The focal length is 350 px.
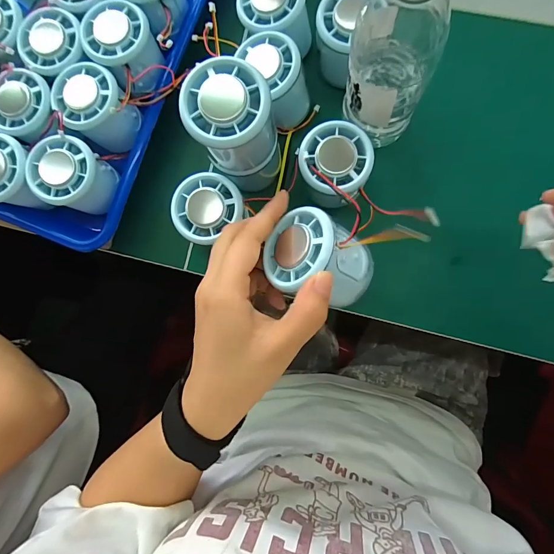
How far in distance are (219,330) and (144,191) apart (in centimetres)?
19.2

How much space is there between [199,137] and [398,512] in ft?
1.021

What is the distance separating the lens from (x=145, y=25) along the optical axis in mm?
285

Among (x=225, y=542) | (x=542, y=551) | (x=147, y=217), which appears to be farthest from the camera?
(x=542, y=551)

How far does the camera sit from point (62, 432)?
1.437ft

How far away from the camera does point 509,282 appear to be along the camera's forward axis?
298 mm

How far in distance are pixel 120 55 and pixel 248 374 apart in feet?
0.899

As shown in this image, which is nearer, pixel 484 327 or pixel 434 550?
pixel 434 550

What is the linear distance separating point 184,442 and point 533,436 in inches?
37.86

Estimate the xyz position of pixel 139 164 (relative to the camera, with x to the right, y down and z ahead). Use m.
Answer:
(-0.123, -0.101, 0.316)

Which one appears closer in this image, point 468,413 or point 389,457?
point 389,457

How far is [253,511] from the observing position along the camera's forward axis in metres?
0.256

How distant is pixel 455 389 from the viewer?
46.5cm

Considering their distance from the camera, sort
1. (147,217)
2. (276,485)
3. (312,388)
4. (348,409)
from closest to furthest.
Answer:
(276,485) < (147,217) < (348,409) < (312,388)

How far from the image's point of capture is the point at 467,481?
1.242 ft

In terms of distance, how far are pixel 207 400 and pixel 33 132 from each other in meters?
0.267

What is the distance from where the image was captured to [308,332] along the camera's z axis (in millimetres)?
203

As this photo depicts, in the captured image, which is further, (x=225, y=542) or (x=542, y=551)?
(x=542, y=551)

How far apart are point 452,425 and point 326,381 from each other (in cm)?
16.4

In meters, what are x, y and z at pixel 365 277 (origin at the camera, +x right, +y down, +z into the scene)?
(0.061, 0.000, 0.240)

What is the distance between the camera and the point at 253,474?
1.034 ft

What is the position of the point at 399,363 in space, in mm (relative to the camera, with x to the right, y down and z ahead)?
(176, 123, 496)

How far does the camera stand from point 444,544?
0.811 feet
